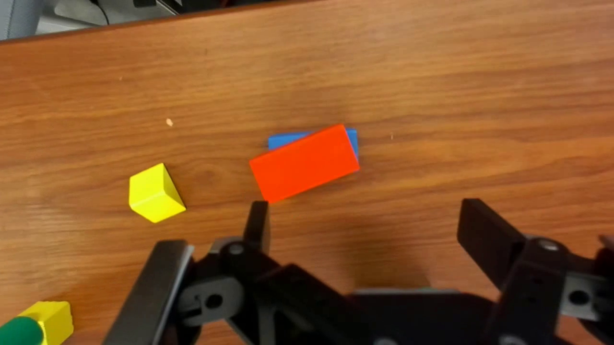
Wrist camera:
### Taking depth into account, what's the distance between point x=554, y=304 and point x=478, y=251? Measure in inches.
Just about 2.5 inches.

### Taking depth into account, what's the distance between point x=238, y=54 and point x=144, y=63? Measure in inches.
Just about 2.8 inches.

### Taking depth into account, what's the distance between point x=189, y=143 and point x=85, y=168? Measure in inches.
Just about 3.5 inches.

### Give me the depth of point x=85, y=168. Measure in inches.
11.1 inches from the camera.

